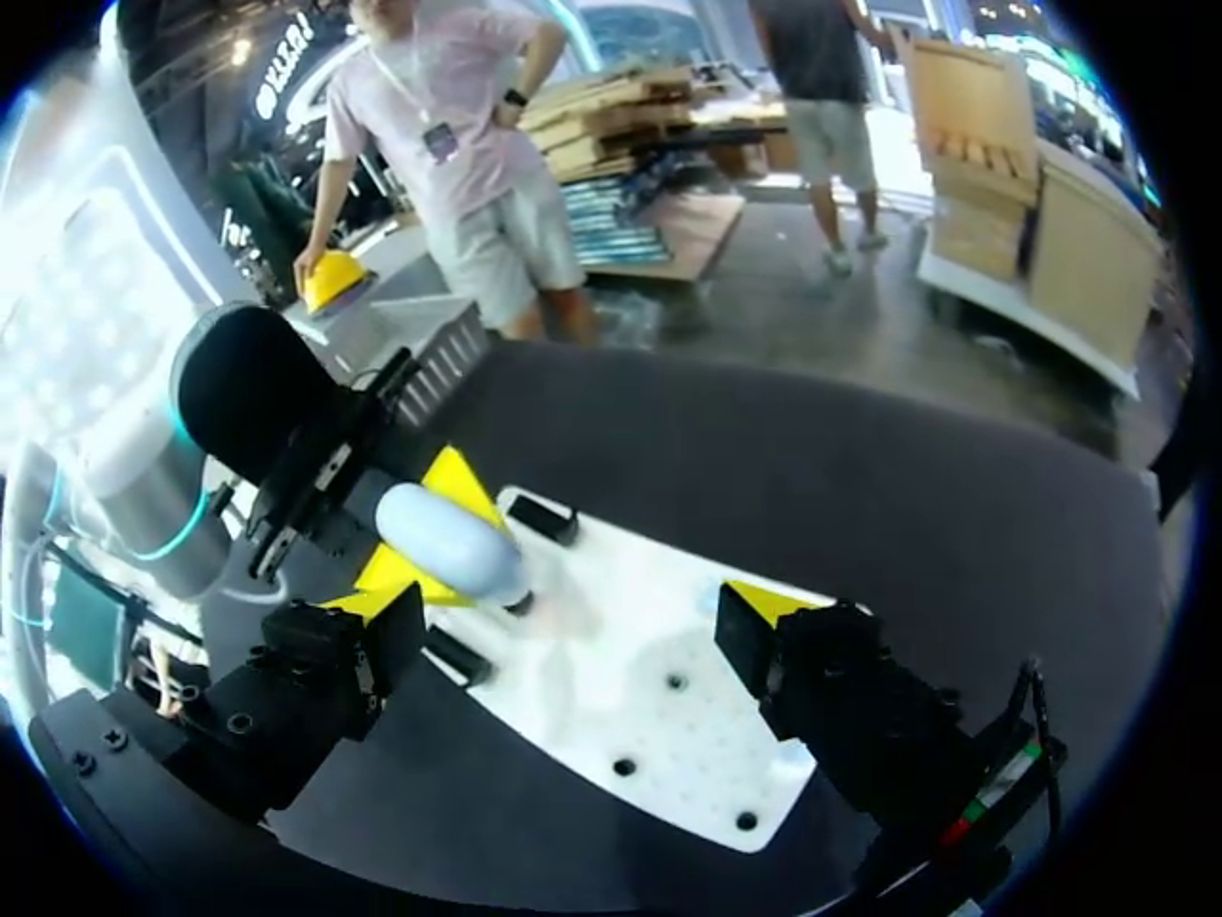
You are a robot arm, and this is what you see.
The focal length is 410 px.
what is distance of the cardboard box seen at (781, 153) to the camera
199.4 cm
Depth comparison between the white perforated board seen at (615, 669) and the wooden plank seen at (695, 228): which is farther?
the wooden plank
